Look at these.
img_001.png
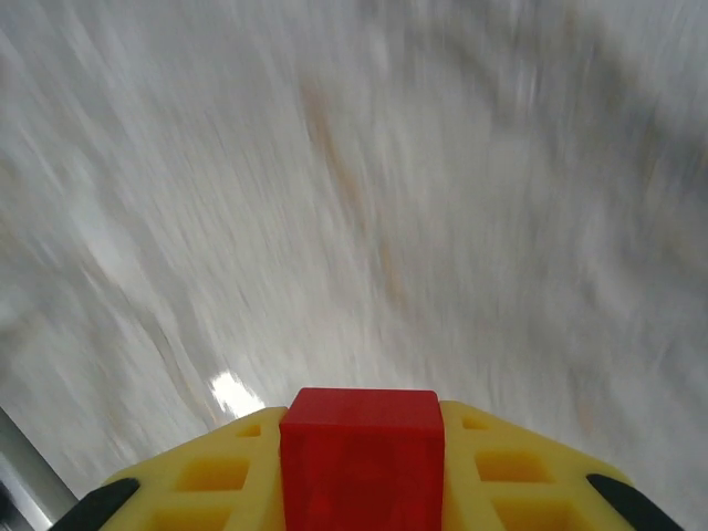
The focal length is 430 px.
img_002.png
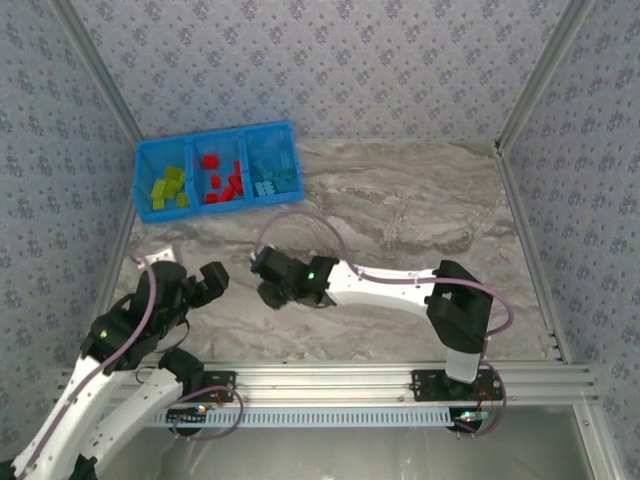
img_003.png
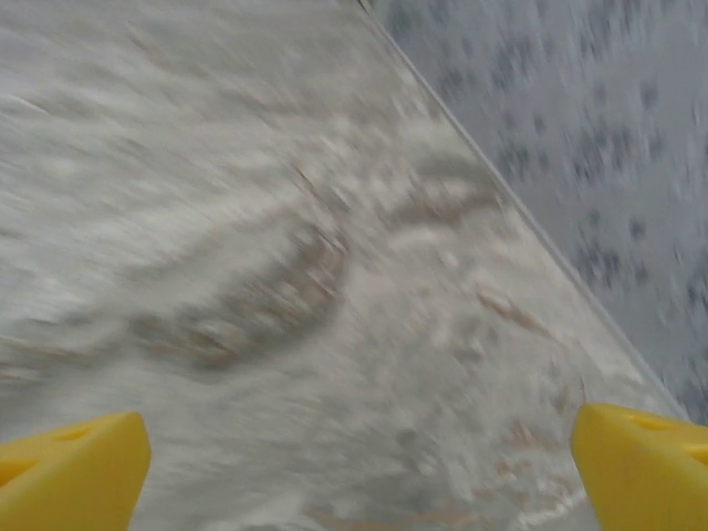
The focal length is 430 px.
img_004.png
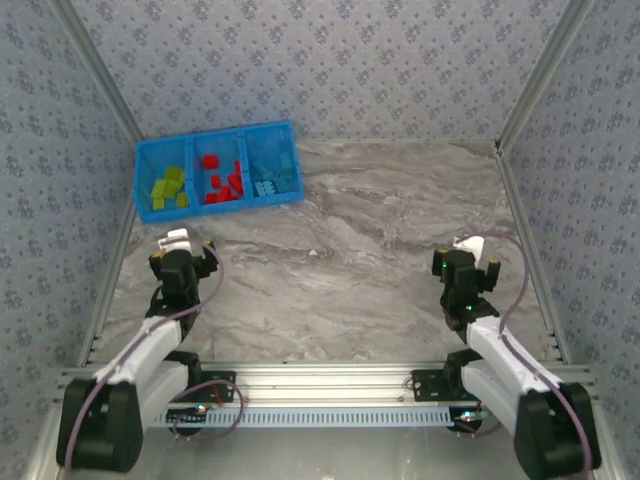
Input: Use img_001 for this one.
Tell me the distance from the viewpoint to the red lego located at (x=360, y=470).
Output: roughly 3.0 in
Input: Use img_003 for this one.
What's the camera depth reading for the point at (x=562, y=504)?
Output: roughly 7.3 in
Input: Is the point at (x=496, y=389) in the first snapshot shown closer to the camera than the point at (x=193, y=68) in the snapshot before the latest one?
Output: yes
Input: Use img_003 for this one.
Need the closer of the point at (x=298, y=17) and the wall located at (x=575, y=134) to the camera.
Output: the wall located at (x=575, y=134)
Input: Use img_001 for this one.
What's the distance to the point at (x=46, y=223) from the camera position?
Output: roughly 8.6 in
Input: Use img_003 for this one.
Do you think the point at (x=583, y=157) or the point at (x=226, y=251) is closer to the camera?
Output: the point at (x=226, y=251)
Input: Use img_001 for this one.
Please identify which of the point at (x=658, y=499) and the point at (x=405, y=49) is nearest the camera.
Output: the point at (x=658, y=499)
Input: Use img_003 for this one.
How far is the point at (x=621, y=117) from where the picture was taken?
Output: roughly 11.5 in
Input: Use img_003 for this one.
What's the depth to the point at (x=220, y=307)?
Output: roughly 8.1 in
